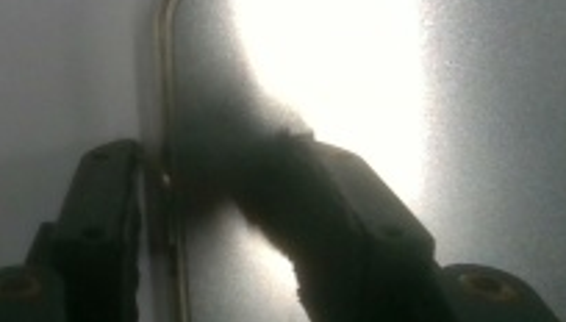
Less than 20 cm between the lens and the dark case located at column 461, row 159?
Yes.
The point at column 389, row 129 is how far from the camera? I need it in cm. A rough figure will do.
Around 11 cm.
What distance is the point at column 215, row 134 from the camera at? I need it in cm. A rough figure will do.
Around 10 cm.
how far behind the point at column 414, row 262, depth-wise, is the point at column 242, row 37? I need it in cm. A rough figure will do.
Around 3 cm.
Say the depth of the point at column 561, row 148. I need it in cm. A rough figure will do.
Around 12 cm.
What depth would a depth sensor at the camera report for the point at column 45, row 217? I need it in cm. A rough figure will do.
Around 10 cm.
